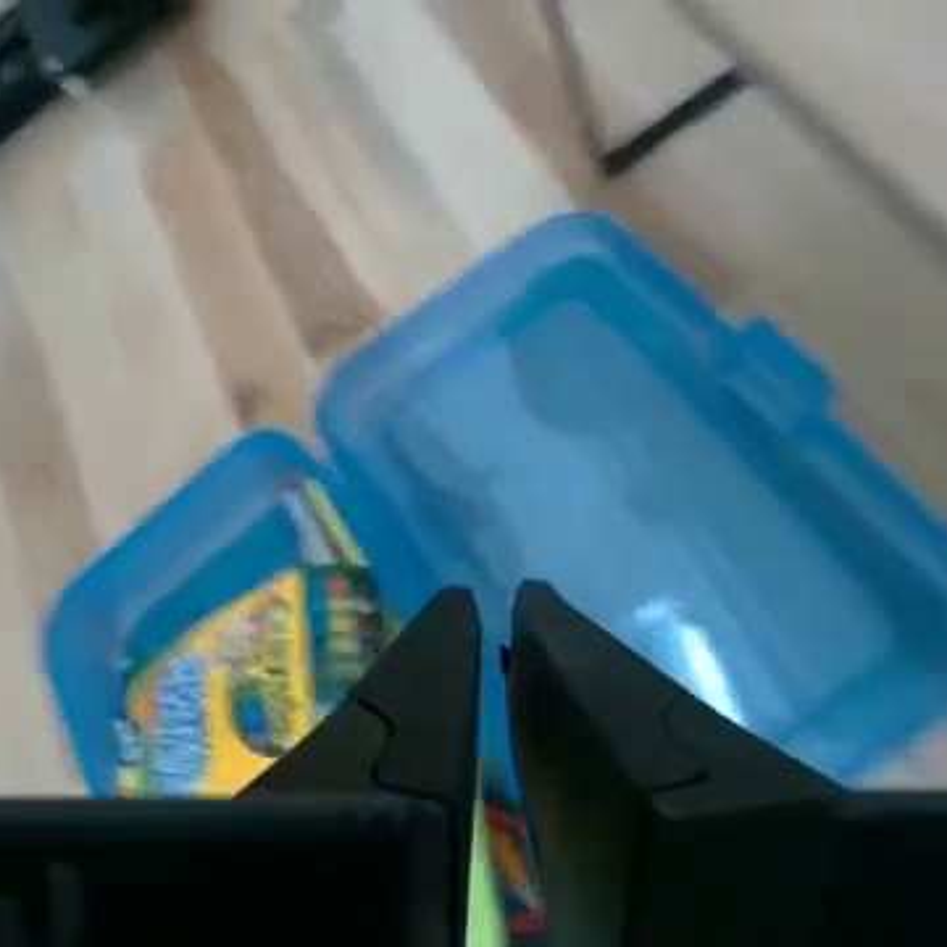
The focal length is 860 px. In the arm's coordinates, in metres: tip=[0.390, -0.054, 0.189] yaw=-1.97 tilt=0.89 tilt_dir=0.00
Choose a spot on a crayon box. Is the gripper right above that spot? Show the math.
Crayon box: pixel (230, 695)
Going straight down, the gripper lands at: (700, 771)
Gap right in the image ≈ -0.138 m
Gap up in the image ≈ 0.025 m
Image right, in the arm's axes = (cos(yaw), sin(yaw)) = (cos(-1.97), sin(-1.97)) = (-0.389, -0.921)
Image up, in the arm's axes = (-sin(yaw), cos(yaw)) = (0.921, -0.389)
Move = gap right × image right + gap up × image up = -0.138 × (-0.389, -0.921) + 0.025 × (0.921, -0.389) = (0.077, 0.117) m
Goal = tip + move = (0.390, -0.054) + (0.077, 0.117) = (0.467, 0.063) m
Distance to move = √(0.077² + 0.117²) = 0.140 m
Lined up (within 0.02 m)? 0.140 ≥ 0.02, so no
